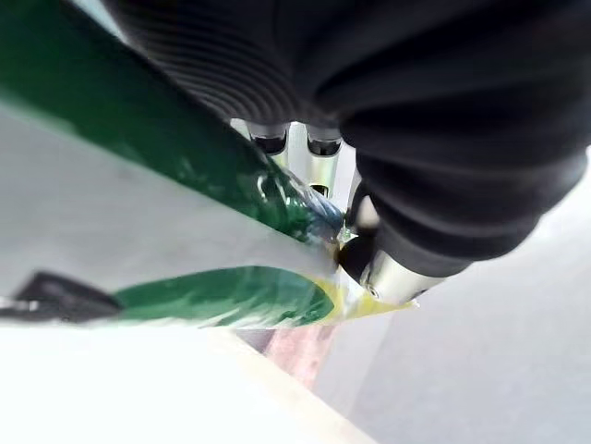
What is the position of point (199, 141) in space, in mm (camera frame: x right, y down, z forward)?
(-21, -19, 58)

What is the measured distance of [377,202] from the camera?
66 millimetres

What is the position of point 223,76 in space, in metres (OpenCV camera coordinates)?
(-0.018, -0.036, 0.065)

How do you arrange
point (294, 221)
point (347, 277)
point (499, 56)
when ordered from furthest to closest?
point (347, 277), point (294, 221), point (499, 56)

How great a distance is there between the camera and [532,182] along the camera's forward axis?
0.049 metres

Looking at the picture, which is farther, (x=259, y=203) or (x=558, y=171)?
(x=259, y=203)

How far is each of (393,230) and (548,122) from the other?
0.034 m

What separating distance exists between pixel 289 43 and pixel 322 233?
0.063 meters

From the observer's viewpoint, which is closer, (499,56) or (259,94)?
(499,56)

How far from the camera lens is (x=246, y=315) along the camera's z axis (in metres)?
0.084

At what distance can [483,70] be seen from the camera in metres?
0.043

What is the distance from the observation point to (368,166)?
2.42 inches

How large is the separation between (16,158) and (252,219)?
43 millimetres

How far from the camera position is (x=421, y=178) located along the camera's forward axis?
0.054 m

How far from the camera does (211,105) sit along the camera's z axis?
0.246ft

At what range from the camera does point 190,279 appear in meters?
0.063

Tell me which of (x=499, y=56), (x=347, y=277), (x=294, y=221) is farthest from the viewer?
(x=347, y=277)

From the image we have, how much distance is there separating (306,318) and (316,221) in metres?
0.040

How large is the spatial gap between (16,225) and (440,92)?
0.069 meters

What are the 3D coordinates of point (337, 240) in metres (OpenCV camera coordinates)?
(0.015, 0.003, 0.114)

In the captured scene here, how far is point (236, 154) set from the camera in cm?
6.6

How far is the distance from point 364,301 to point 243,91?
11.1 centimetres

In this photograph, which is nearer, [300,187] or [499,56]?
[499,56]
